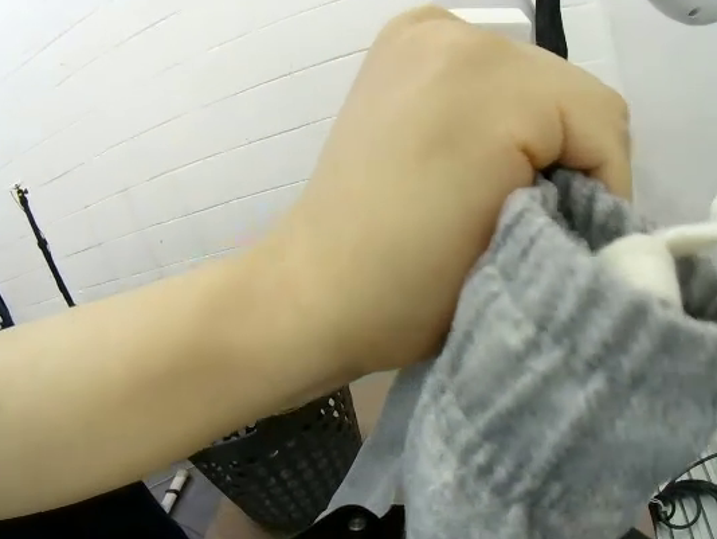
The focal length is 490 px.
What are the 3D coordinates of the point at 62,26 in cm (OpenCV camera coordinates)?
(-133.0, -109.7, 169.6)

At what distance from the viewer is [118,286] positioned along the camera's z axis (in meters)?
2.157

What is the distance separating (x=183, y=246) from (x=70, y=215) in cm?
66.9

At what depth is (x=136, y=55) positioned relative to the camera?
5.655 feet

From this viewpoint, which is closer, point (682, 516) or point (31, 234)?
point (682, 516)

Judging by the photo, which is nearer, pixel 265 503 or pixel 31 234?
pixel 265 503

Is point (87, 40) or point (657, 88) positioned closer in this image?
point (657, 88)

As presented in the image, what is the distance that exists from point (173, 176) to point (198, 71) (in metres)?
0.439

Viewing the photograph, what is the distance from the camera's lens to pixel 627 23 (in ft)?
4.370

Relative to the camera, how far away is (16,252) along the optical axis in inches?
87.98

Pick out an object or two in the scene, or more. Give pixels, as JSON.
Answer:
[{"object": "grey fabric", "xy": [559, 437]}]

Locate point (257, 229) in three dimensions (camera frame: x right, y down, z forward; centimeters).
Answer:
(-40.1, -16.1, 189.1)

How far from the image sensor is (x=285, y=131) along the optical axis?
68.53 inches

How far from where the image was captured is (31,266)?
7.378 ft

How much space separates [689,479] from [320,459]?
1.819 ft

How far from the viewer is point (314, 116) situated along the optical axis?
67.04 inches

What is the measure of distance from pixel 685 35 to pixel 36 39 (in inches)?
105.41

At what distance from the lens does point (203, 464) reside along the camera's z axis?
1.640ft
